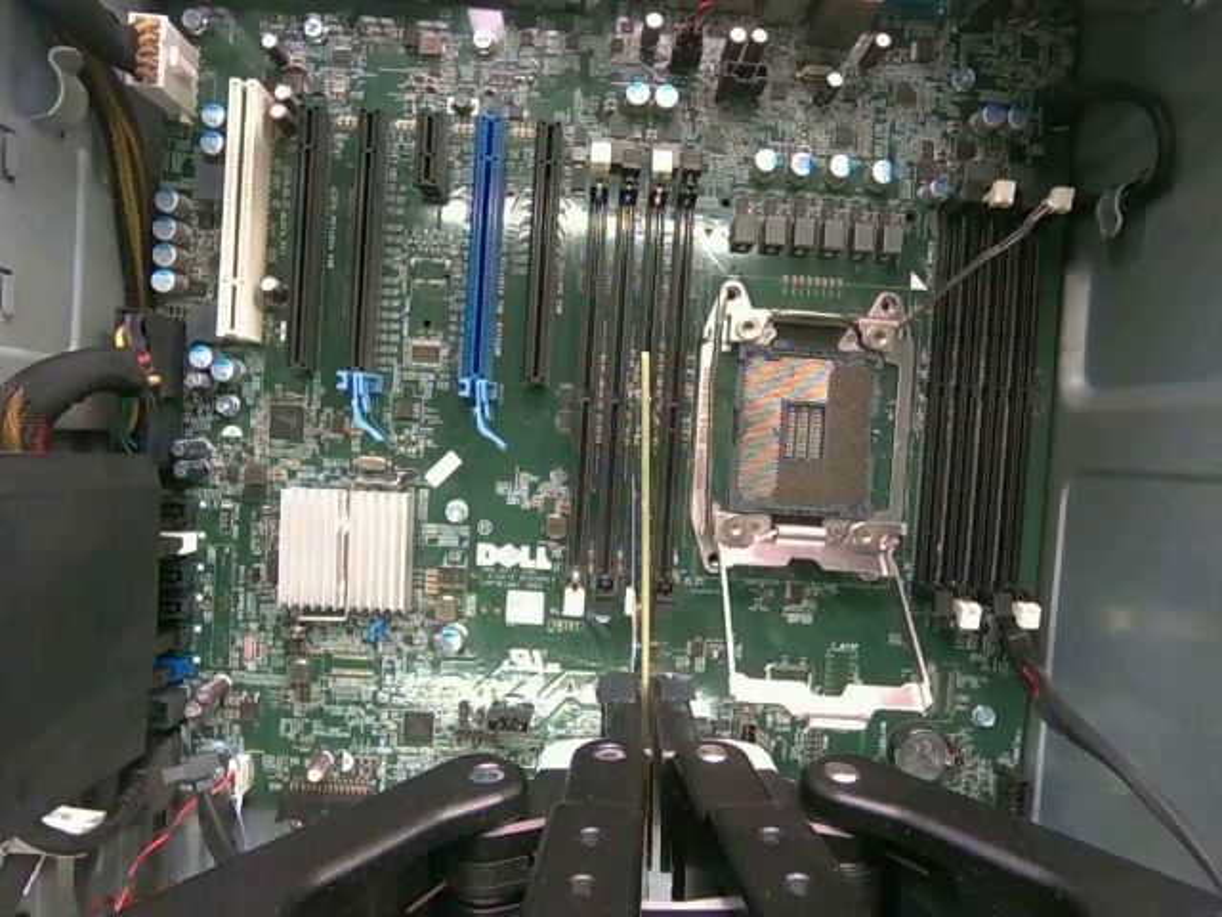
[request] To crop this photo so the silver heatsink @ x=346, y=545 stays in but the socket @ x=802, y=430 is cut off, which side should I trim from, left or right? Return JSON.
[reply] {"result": "right"}
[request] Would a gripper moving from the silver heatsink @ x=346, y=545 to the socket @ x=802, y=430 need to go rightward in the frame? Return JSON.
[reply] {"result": "yes"}
